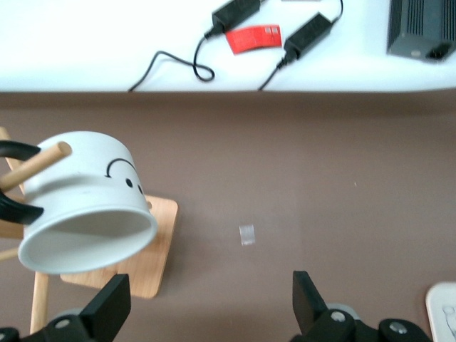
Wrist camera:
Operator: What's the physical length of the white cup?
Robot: 12.4 cm.
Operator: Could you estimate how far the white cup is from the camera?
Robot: 25.3 cm.
